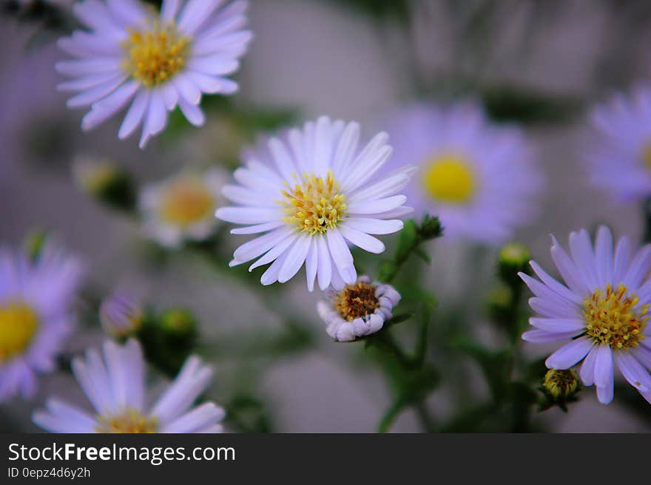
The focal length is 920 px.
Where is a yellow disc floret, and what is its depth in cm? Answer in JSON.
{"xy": [155, 54], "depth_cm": 12.0}
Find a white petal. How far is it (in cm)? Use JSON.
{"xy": [248, 214], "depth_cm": 11.2}
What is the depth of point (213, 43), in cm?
12.0
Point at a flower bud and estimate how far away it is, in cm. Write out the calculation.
Pixel: (105, 182)
Edge pixels: (74, 163), (135, 202)
Apparent size = √((135 − 74)² + (202 − 163)²) = 72 px
Actual size ≈ 1.2 cm
Depth = focal length × actual size ÷ apparent size = 920 × 1.2 ÷ 72 = 15.3 cm
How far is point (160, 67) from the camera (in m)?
0.121
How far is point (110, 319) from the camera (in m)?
0.122
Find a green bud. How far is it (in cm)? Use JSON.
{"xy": [169, 338], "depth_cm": 12.7}
